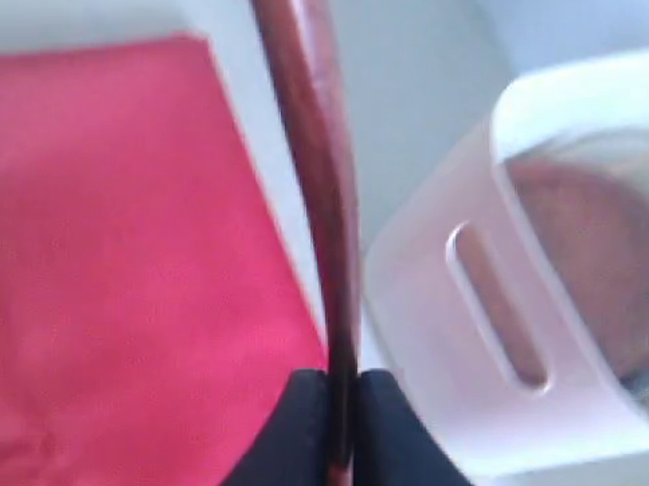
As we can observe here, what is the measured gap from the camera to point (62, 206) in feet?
1.132

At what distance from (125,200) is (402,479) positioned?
0.308 meters

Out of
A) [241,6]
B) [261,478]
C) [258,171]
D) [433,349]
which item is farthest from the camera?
[241,6]

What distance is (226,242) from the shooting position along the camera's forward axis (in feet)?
1.240

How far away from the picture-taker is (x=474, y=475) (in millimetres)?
396

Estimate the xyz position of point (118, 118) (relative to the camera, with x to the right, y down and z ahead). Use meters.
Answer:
(-0.115, -0.070, 0.375)

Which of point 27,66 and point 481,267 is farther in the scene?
point 27,66

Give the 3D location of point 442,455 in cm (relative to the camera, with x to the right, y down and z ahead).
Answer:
(1.6, 2.8, 8.8)

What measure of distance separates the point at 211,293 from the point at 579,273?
20.7 cm

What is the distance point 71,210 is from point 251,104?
14.7 centimetres

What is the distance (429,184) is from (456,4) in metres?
0.296

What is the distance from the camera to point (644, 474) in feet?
1.472

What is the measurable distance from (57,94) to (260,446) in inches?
12.76

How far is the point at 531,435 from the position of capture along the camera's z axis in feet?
1.042

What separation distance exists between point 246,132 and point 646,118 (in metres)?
0.270

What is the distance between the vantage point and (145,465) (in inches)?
12.43

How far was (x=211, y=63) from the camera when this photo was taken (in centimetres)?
41.6

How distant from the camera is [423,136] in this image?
1.586ft

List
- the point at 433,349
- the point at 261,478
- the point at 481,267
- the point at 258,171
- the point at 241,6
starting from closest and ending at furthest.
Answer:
the point at 261,478 → the point at 481,267 → the point at 433,349 → the point at 258,171 → the point at 241,6

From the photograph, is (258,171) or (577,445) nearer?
(577,445)

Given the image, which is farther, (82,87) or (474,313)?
(82,87)

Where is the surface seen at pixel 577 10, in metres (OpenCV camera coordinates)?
(0.191, -0.176, 0.499)

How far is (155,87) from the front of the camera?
1.284ft
